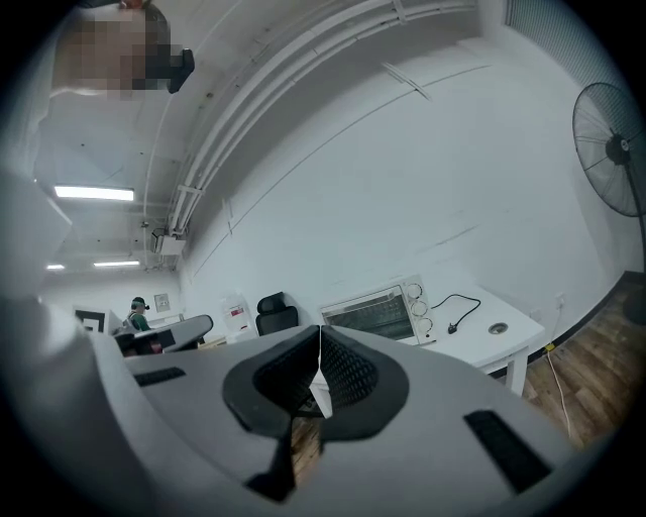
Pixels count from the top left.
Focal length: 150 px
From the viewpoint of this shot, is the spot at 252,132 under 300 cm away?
yes

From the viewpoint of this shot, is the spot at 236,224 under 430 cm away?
yes

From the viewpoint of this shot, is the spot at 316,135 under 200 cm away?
yes

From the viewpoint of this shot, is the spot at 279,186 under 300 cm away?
yes

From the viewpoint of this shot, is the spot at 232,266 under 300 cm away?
yes

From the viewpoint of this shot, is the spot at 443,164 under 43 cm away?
no

